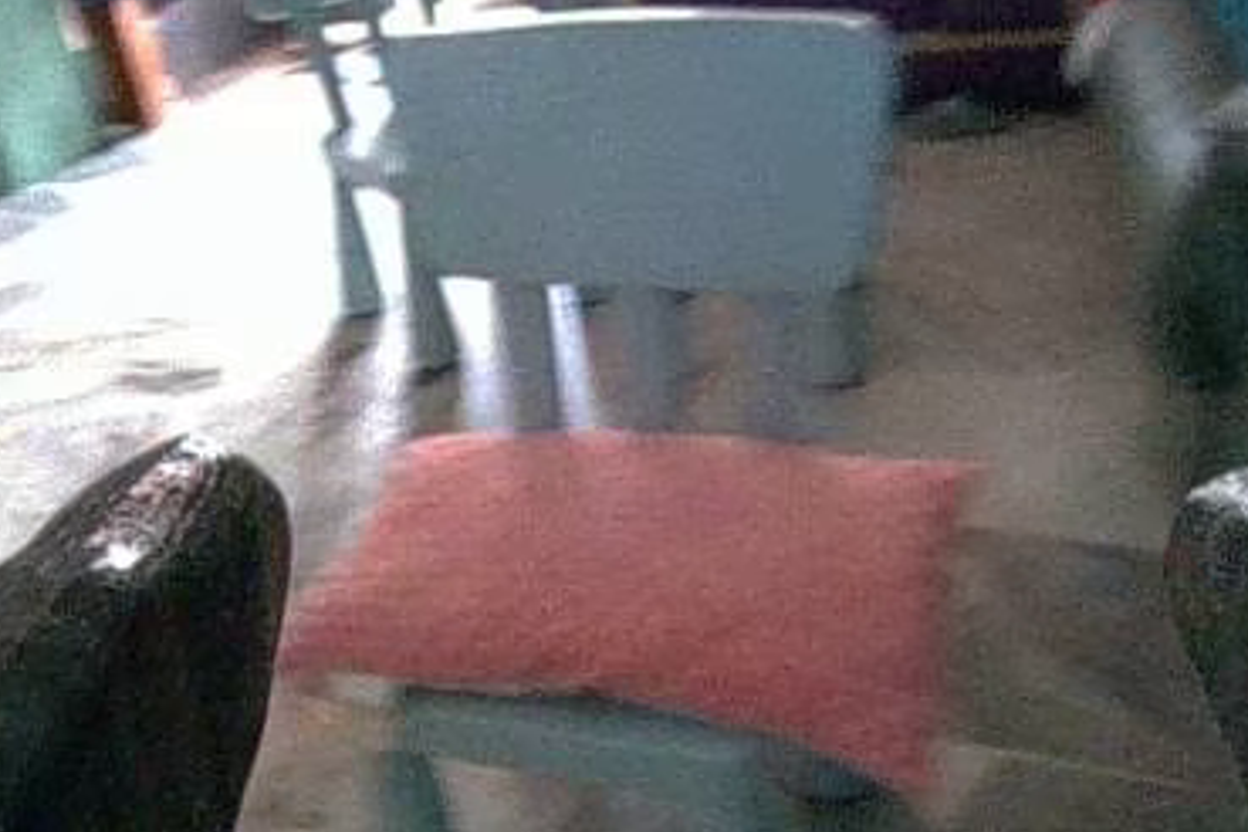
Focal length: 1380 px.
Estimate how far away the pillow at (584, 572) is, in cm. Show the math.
Physical size ≈ 37.2 cm
Opposite edges: (362, 537), (940, 628)
Size in pixels = √((940 − 362)² + (628 − 537)²) = 585 px
Depth = focal length × physical size ÷ size in pixels = 1380 × 37.2 ÷ 585 = 87.8 cm
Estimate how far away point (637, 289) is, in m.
0.948
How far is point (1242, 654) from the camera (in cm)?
9.6
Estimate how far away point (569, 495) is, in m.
0.893
